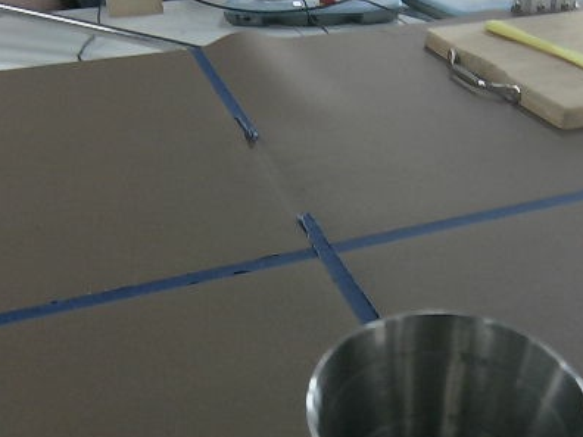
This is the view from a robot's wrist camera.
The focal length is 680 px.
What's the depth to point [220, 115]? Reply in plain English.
The z-distance from the camera to point [220, 115] is 54.2 centimetres.
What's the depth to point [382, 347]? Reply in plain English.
The z-distance from the camera to point [382, 347] is 13.6 centimetres.
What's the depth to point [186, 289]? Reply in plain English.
The z-distance from the camera to point [186, 289] is 34.3 centimetres.
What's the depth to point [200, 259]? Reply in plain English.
The z-distance from the camera to point [200, 259] is 36.5 centimetres.
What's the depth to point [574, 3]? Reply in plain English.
The z-distance from the camera to point [574, 3] is 76.2 centimetres.
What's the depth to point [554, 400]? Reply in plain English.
The z-distance from the camera to point [554, 400] is 12.4 centimetres.
